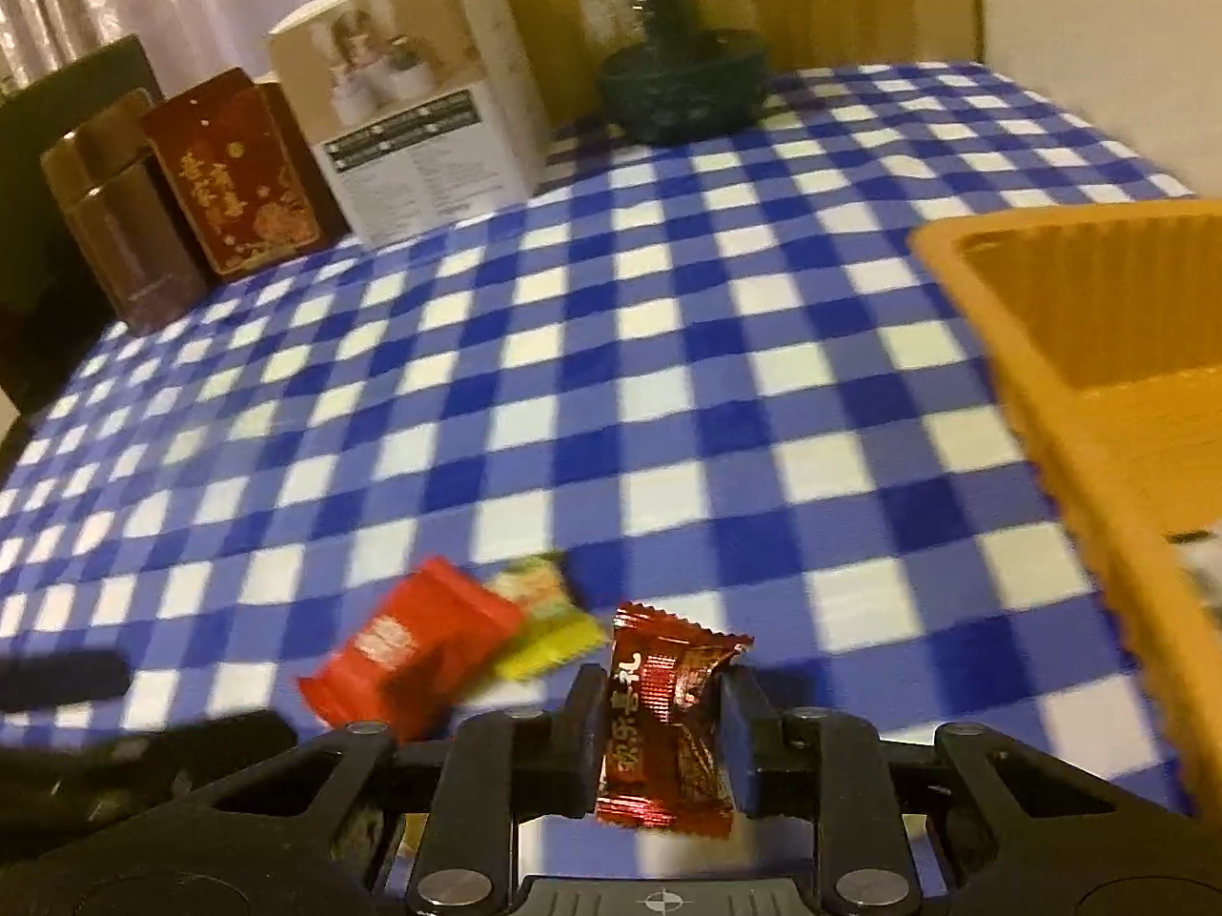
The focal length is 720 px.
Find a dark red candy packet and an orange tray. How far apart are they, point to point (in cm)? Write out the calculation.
Dark red candy packet: at (670, 722), depth ~ 13.8 cm
Orange tray: at (1036, 386), depth ~ 15.2 cm
Gap across the image ~ 11.3 cm
Depth gap = 15.2 - 13.8 = 1.4 cm
Straight-line distance = sqrt(gap across the image**2 + depth gap**2) = sqrt(11.3**2 + 1.4**2) = 11.4 cm
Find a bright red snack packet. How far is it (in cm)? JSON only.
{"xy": [406, 661], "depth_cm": 18.9}
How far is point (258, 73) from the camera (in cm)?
106.3
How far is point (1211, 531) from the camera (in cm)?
13.6
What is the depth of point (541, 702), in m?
0.200
